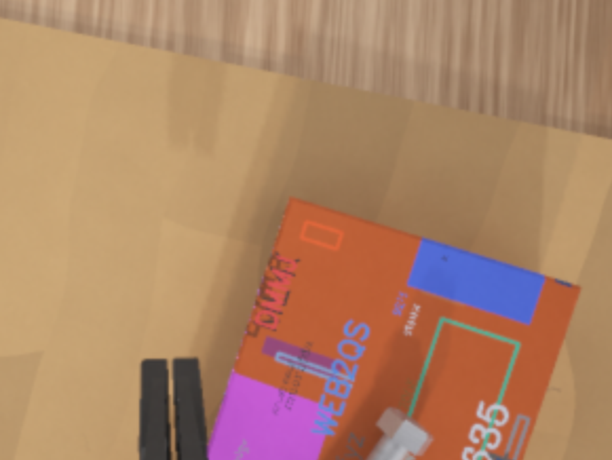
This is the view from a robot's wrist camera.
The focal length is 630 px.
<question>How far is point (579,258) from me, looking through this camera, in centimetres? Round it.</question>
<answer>roughly 17 centimetres</answer>
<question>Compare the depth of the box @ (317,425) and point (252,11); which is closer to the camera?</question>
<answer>the box @ (317,425)</answer>
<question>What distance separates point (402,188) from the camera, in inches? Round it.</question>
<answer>roughly 7 inches</answer>
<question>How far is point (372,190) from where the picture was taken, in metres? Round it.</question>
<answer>roughly 0.17 metres</answer>
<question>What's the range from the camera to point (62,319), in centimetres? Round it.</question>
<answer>roughly 16 centimetres</answer>
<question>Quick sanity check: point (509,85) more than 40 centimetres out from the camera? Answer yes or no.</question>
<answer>no</answer>
